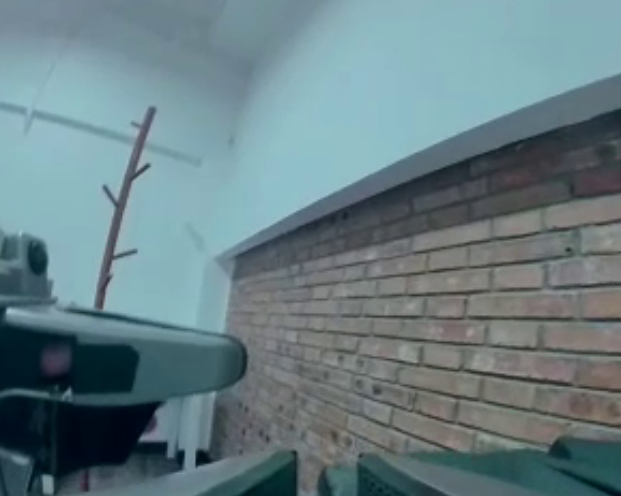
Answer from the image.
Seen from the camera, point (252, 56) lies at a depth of 2.60 m.
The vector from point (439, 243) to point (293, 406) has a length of 0.83 m.
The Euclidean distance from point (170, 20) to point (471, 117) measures 2.65 m.
